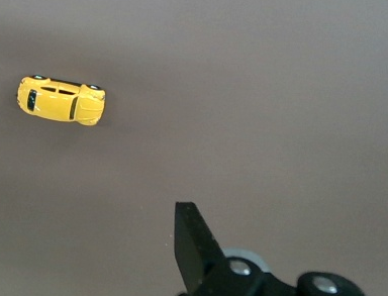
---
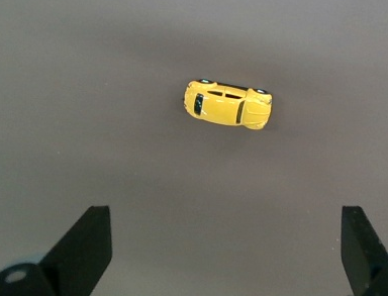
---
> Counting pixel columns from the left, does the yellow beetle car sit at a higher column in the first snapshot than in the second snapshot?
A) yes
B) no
B) no
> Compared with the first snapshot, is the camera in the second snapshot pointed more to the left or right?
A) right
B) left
B) left
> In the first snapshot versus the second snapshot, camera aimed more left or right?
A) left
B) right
B) right
